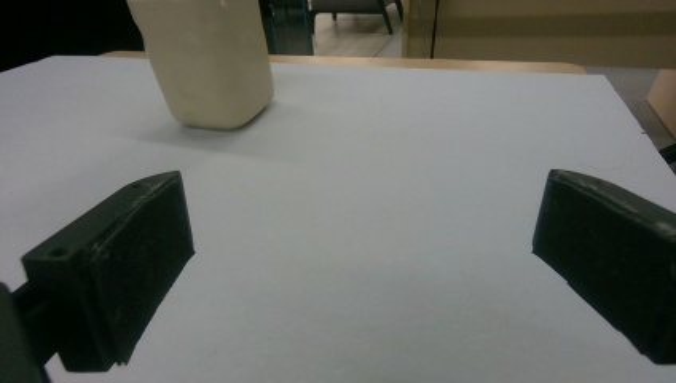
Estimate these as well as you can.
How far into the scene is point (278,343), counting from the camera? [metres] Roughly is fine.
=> 0.14 m
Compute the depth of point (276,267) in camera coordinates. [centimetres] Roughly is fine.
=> 18 cm
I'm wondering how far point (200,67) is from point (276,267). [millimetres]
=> 181 mm
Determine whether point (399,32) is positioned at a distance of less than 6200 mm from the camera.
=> yep
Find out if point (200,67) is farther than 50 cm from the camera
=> nope
